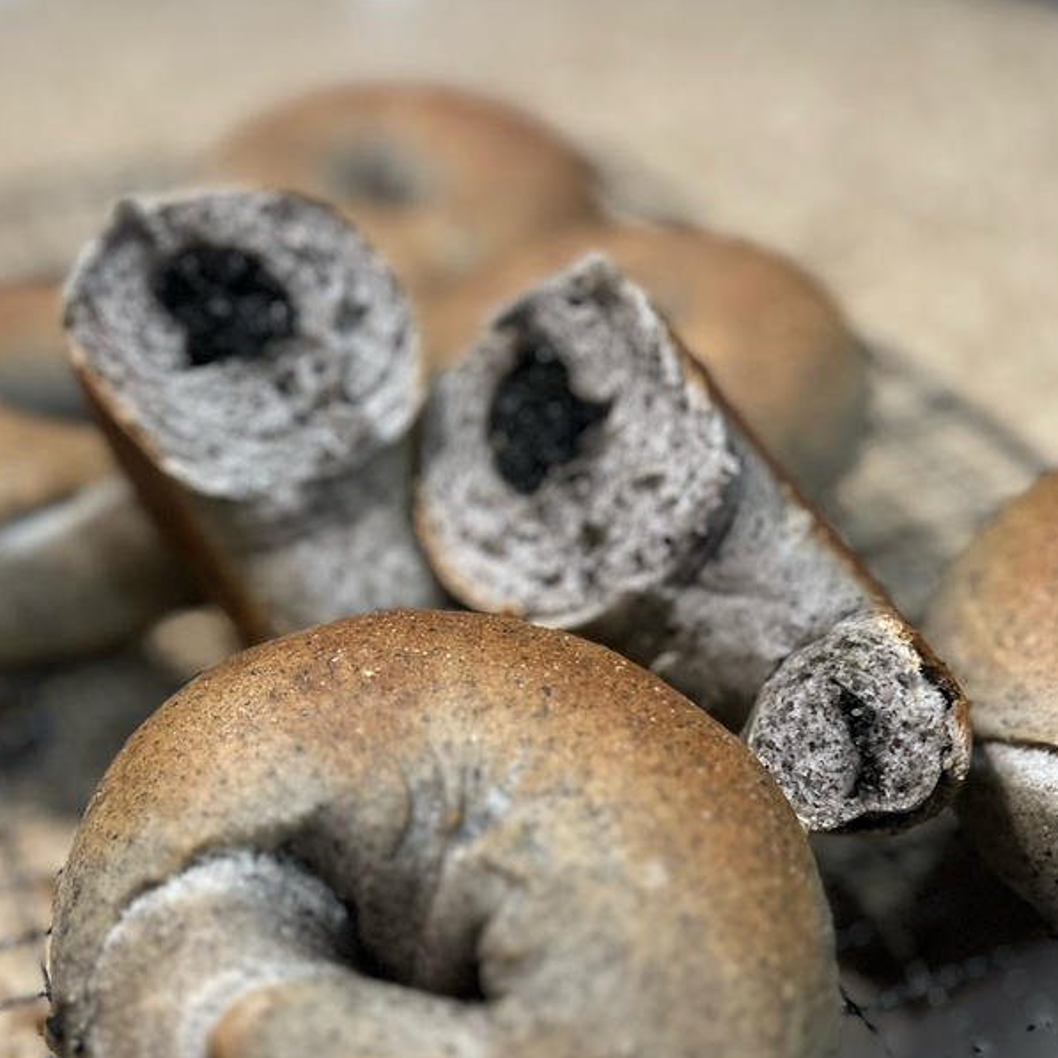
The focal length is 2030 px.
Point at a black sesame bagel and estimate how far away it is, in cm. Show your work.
Pixel: (679, 550)
Opposite edges: (466, 355), (943, 801)
Size in the image = √((943 − 466)² + (801 − 355)²) = 653 px
Actual size ≈ 8.7 cm
Depth = focal length × actual size / size in the image = 2030 × 8.7 / 653 = 27.0 cm
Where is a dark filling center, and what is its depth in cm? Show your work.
Pixel: (537, 417)
Opposite edges: (523, 493), (550, 344)
Size in the image = √((550 − 523)² + (493 − 344)²) = 151 px
Actual size ≈ 2.1 cm
Depth = focal length × actual size / size in the image = 2030 × 2.1 / 151 = 28.2 cm
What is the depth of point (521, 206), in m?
0.380
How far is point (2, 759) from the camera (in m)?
0.337
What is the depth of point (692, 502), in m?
0.267
